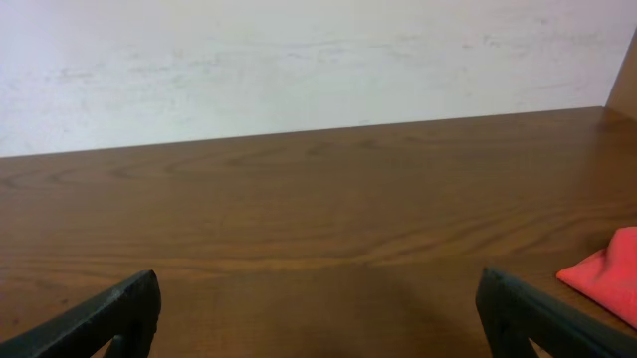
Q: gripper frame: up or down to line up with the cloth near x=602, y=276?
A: down
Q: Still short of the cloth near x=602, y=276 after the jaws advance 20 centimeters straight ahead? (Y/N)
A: N
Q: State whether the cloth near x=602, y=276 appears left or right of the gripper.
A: right
